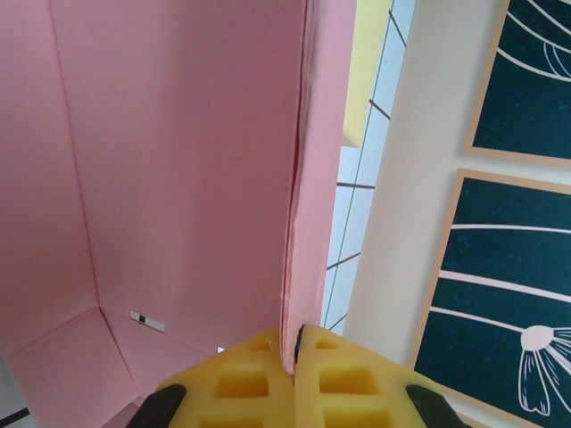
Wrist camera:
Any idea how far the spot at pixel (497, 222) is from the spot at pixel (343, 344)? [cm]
49.0cm
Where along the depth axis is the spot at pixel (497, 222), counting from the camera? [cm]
48.1cm
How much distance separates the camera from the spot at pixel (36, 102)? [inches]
4.8in
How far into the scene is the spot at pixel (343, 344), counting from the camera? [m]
0.078m
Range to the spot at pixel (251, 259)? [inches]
4.5in
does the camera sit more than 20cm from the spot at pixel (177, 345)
Nope
